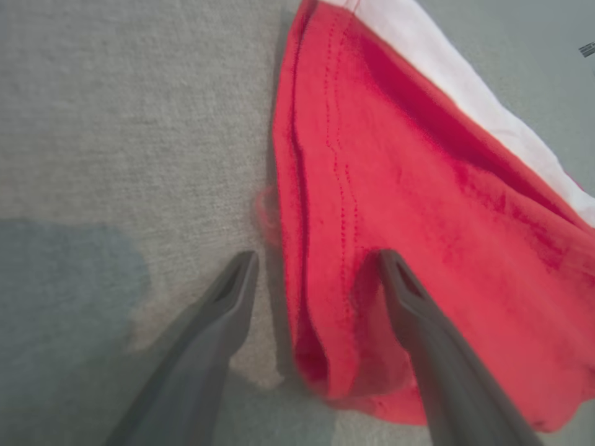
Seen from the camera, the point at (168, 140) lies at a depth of 87 millimeters.
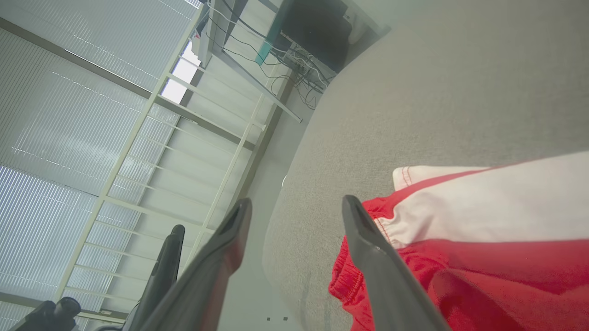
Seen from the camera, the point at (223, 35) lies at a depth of 1120 millimeters.
